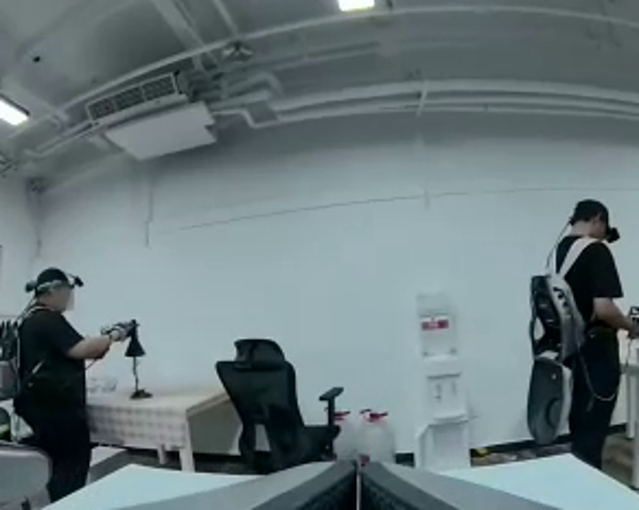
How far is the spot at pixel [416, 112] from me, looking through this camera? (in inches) 109.9 in
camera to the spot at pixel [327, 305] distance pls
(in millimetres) 2592 mm
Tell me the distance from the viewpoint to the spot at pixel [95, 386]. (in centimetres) 276.6 cm
